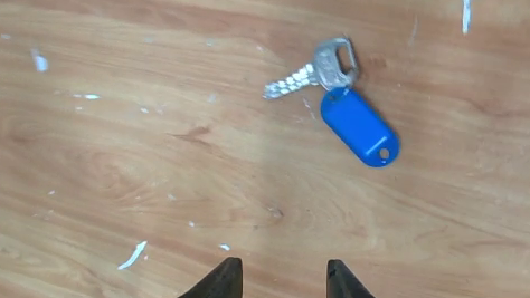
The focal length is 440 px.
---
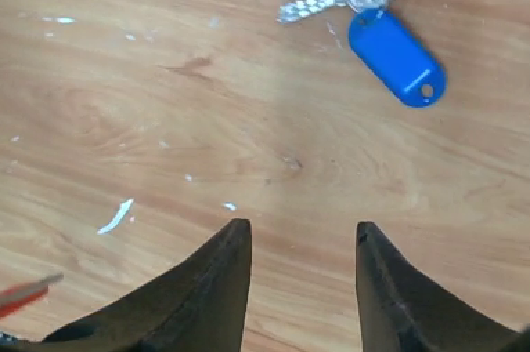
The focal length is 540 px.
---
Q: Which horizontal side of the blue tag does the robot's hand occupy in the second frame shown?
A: left
